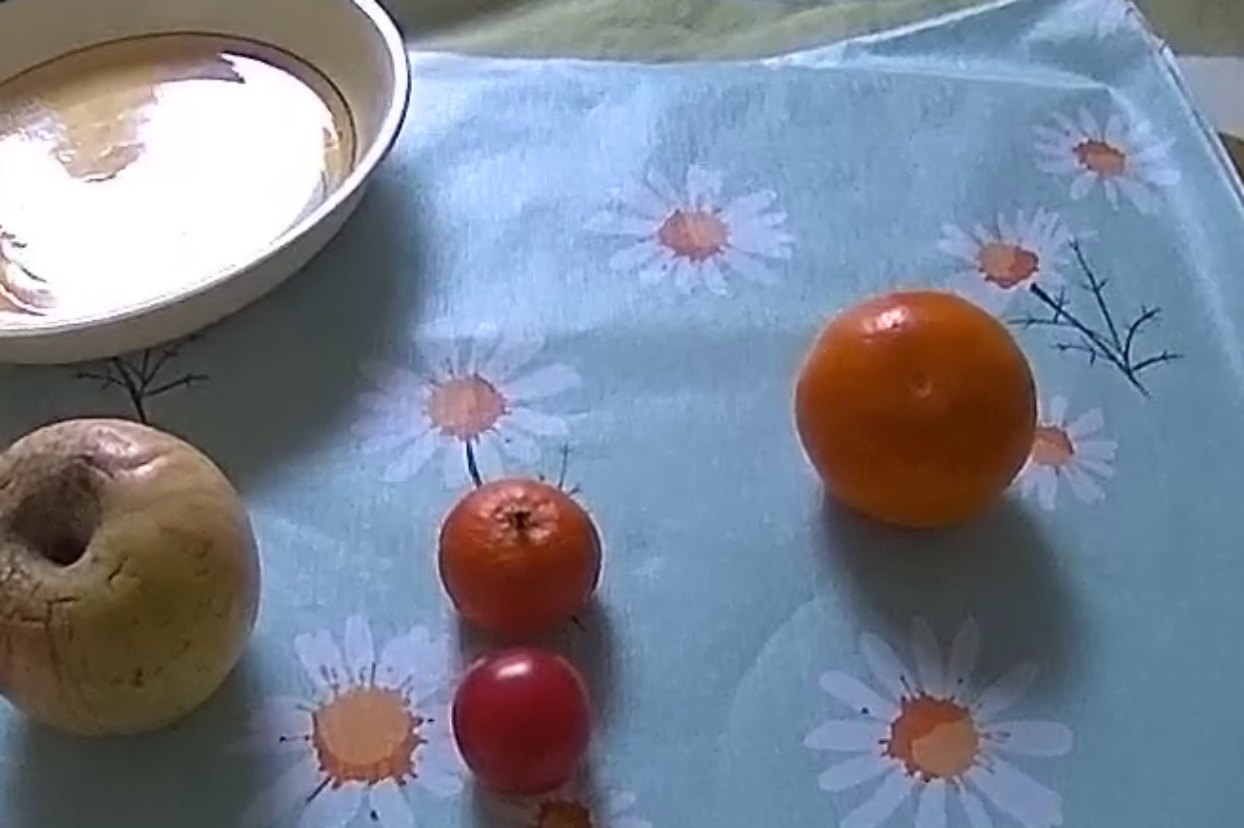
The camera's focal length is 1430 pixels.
Quick check: width of the big orange @ (913, 404), in mm? Number only.
59

closer one? the white bowl / the light blue daisy cloth
light blue daisy cloth

Please tell me the depth of the big orange @ (913, 404) as seen from the camera. In mm, please. Number only.
326

